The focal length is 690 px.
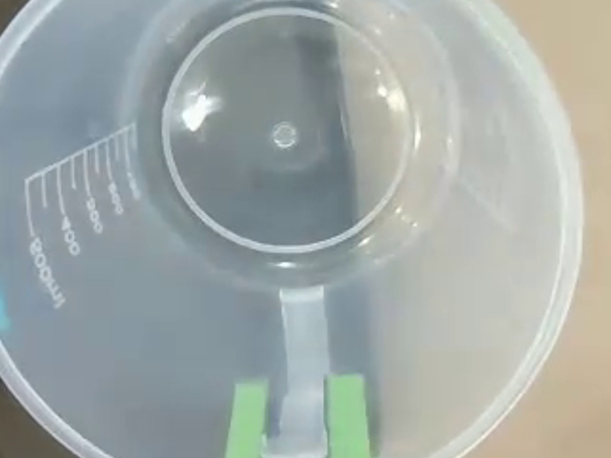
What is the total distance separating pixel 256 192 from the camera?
0.21m

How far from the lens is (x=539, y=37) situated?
39.5cm

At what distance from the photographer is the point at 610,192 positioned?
422mm

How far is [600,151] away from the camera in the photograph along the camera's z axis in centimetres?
41.5

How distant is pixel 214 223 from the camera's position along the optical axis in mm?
211

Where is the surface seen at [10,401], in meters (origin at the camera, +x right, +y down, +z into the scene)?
(-0.197, 0.117, 0.426)

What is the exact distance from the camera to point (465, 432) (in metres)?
0.11

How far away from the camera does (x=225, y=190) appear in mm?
211

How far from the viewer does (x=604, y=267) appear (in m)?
0.43

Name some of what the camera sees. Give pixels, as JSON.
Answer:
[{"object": "beaker", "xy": [273, 132]}]
